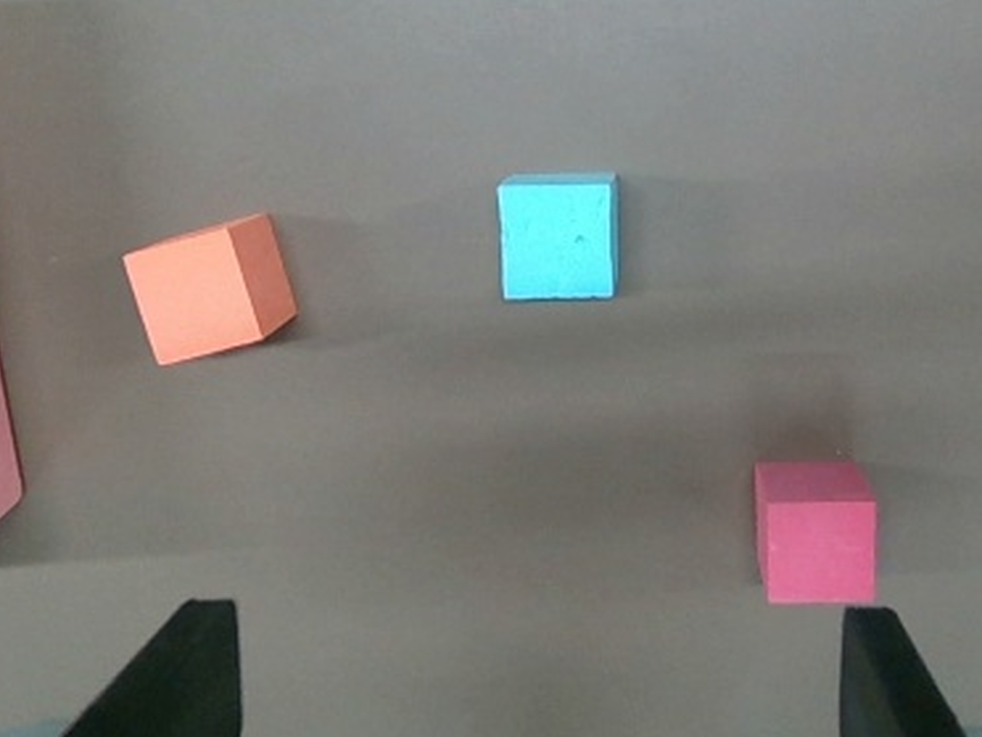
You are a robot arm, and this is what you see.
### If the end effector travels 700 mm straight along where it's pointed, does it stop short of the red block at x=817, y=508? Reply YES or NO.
NO

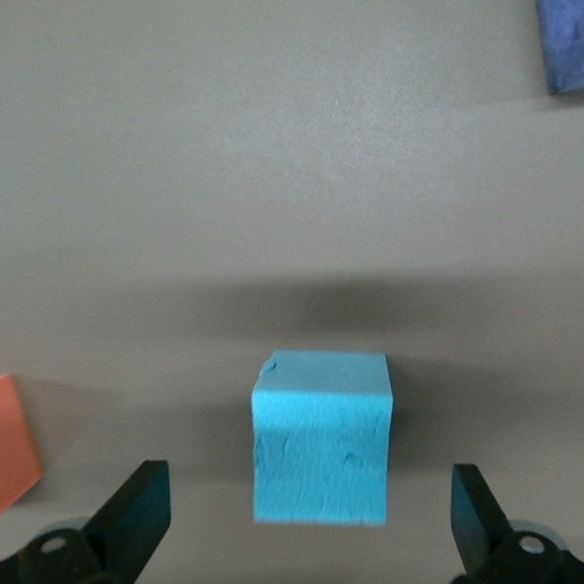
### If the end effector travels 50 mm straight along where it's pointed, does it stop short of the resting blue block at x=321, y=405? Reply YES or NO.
NO

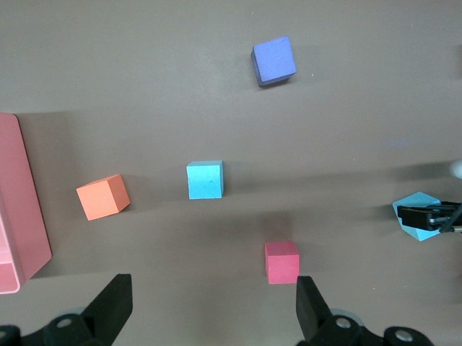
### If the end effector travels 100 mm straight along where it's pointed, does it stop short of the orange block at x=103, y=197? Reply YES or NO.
YES

